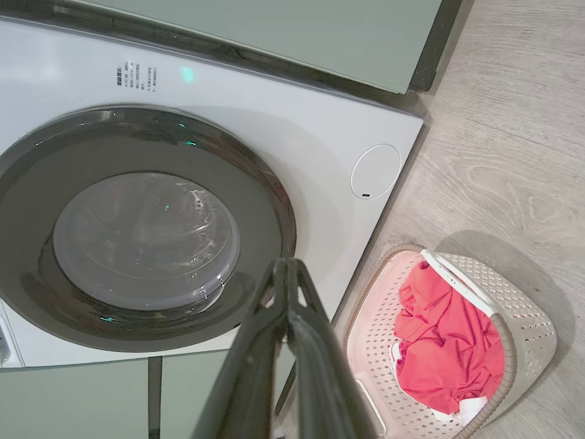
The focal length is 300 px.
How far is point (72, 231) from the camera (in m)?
0.487
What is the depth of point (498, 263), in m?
0.451
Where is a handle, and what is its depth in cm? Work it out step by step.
Position in the image: (448, 272)
Endpoints: (424, 249), (496, 313)
Size in the image = √((496 − 424)² + (313 − 249)²) = 96 px
Actual size ≈ 10.6 cm
Distance from the camera = focal length × actual size / size in the image = 300 × 10.6 / 96 = 33.1 cm
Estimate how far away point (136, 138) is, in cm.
40.3
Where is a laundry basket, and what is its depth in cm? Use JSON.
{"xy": [405, 419], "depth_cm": 47.1}
